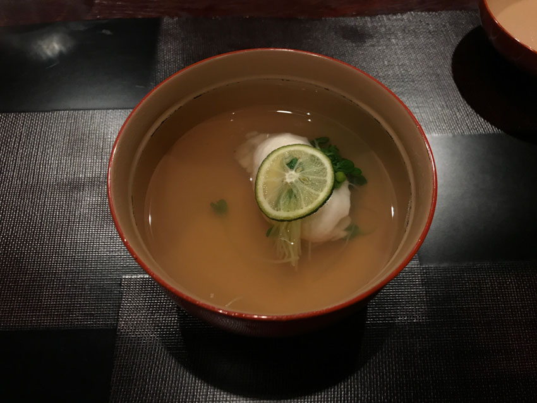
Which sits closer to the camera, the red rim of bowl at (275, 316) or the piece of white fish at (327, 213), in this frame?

The red rim of bowl

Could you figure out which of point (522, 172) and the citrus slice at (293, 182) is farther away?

Point (522, 172)

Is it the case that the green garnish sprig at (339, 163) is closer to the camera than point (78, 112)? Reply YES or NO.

YES

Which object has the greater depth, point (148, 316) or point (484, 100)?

Point (484, 100)

